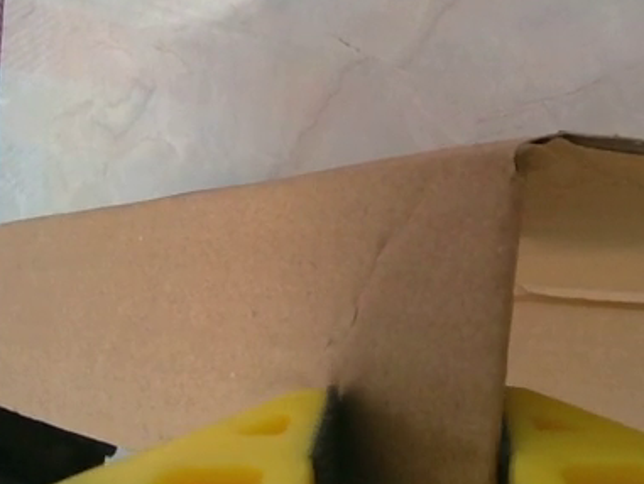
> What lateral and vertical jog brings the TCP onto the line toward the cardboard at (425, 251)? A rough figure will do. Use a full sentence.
In the plane normal to the approach direction, the tool must move to align with the cardboard by 0 inches to the right and 1 inch up.
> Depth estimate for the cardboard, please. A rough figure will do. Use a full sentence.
In this image, the depth of the cardboard is roughly 3 inches.
